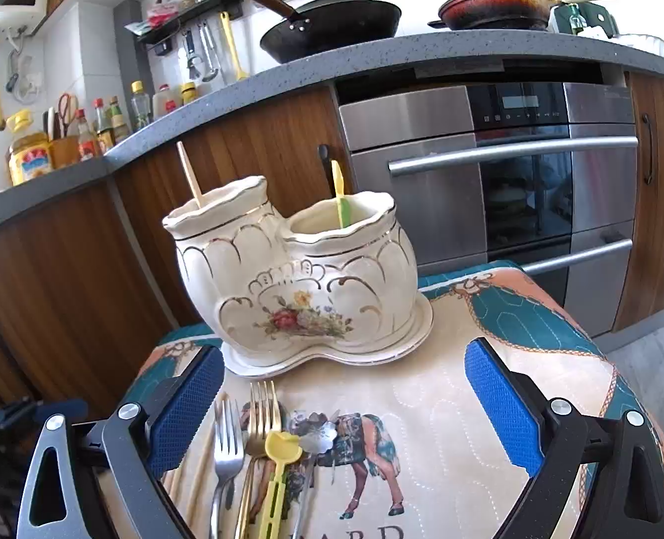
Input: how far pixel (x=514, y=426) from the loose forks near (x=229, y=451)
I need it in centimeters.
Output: ~19.3 cm.
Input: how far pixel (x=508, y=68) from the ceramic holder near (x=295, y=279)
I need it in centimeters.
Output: ~57.4 cm.
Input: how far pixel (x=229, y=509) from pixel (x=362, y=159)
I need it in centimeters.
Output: ~45.5 cm.
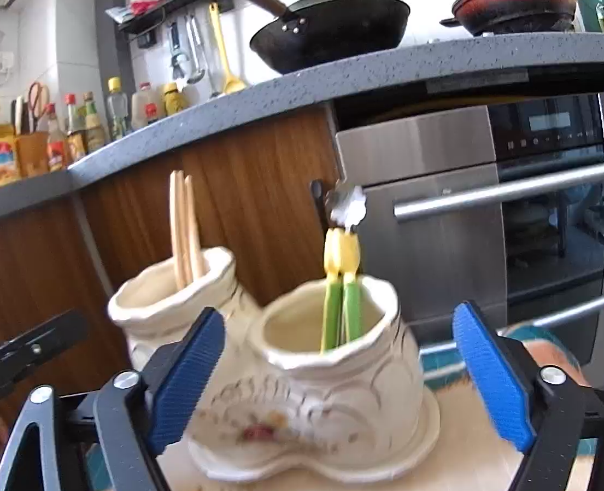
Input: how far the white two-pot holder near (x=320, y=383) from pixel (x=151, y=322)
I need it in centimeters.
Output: ~8.7 cm.
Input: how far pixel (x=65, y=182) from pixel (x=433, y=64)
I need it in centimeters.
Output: ~58.9 cm.
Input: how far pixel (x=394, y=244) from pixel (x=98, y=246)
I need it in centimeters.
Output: ~51.7 cm.
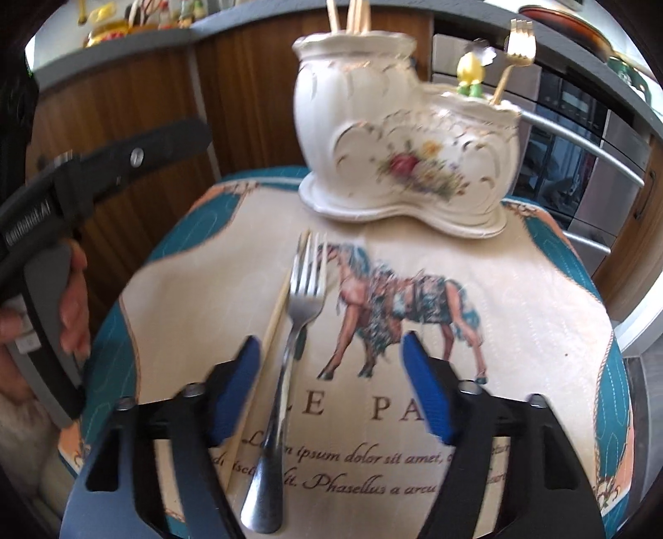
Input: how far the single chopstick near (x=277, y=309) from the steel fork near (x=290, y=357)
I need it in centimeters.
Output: ~3.5 cm.
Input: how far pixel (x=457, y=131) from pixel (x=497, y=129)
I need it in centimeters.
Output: ~2.8 cm.
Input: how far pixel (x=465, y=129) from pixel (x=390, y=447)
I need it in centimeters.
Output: ~18.1 cm.
